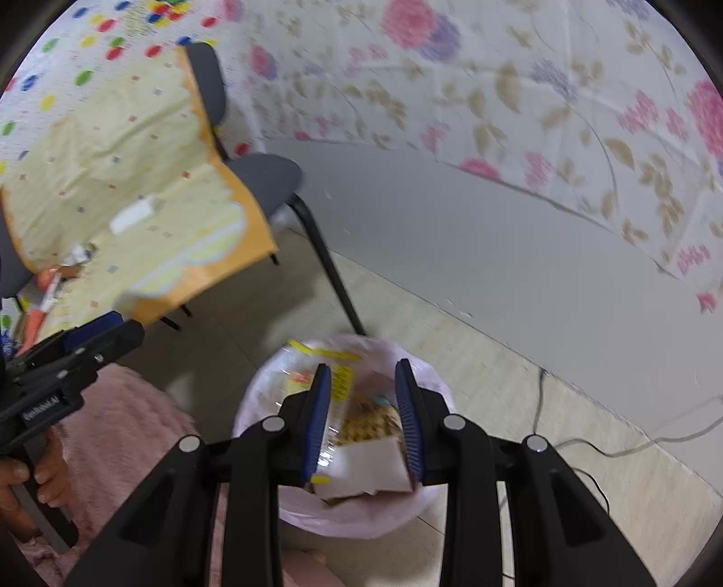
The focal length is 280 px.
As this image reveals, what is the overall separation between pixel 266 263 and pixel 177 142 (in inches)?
22.35

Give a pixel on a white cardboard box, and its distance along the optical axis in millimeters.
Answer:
(361, 470), 339 millimeters

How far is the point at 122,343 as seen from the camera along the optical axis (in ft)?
0.400

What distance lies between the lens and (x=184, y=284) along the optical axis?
26.6cm

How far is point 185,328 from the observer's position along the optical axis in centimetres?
80.8

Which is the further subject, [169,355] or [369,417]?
[169,355]

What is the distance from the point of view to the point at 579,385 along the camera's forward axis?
49.9cm

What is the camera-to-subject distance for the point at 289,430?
0.249 feet

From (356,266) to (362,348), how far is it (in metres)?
0.538

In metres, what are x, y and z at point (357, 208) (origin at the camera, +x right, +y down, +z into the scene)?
(-0.008, -0.252, 0.705)

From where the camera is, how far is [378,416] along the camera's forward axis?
1.270 ft

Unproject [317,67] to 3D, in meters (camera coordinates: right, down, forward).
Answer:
(-0.096, -0.525, 0.444)

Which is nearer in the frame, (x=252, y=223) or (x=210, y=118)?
(x=252, y=223)

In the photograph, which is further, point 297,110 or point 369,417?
point 297,110

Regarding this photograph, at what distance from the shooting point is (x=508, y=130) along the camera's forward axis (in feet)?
1.031

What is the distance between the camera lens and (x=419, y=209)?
55.9cm

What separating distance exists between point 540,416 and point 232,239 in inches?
27.01

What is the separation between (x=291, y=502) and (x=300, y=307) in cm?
59.0
